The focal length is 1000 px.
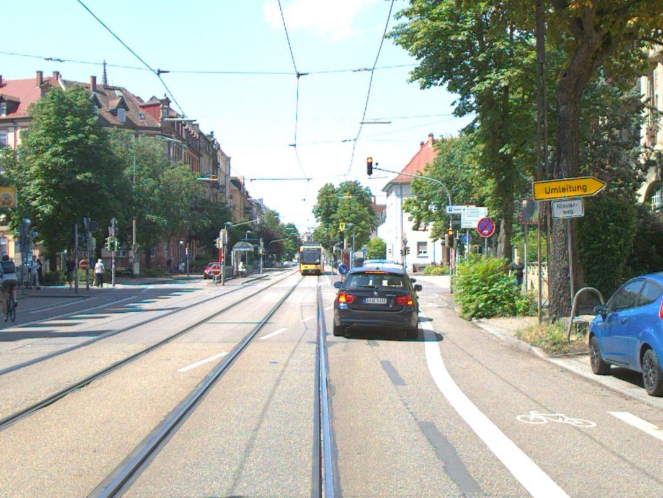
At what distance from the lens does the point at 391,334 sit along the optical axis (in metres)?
21.4

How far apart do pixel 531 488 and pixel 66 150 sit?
218ft

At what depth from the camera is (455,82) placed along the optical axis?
32705mm

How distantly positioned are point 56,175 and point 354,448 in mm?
64880

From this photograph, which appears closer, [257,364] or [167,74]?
[257,364]

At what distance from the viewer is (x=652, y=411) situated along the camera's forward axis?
1104 cm

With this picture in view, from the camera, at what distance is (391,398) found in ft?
37.4

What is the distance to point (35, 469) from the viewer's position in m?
7.48

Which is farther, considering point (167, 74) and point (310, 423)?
point (167, 74)

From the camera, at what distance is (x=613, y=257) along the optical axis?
101 ft

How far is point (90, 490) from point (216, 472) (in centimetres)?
98

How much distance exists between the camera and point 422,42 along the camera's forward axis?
30616 millimetres

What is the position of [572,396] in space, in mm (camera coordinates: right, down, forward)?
(2959, 1722, 12199)

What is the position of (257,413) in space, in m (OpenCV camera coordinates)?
(-0.75, 1.60, 10.22)

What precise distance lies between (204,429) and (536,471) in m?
3.25

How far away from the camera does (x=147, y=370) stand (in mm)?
14279

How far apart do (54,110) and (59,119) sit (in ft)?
2.40

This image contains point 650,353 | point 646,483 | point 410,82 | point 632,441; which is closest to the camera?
point 646,483

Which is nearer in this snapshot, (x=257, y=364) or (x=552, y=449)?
(x=552, y=449)

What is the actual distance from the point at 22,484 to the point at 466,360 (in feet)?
32.9

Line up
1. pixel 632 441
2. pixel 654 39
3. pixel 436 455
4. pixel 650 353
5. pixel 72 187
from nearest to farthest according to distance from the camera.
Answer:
1. pixel 436 455
2. pixel 632 441
3. pixel 650 353
4. pixel 654 39
5. pixel 72 187

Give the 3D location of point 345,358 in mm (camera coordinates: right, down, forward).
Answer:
(230, 1663, 15913)

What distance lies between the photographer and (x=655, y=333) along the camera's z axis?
12.3m
